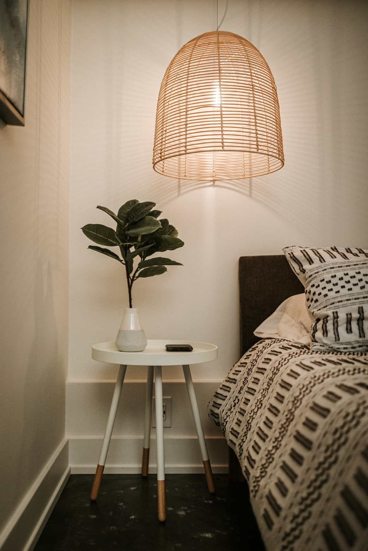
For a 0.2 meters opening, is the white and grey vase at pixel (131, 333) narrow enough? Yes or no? Yes
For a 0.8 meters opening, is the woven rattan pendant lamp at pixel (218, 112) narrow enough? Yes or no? Yes
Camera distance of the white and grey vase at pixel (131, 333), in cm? About 147.1 centimeters.
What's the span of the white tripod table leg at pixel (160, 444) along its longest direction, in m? 0.466 meters, roughly.
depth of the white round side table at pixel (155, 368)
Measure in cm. About 146.4 centimeters.
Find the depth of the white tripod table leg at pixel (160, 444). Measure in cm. The camera is 137.3 centimeters from the white tripod table leg at pixel (160, 444).
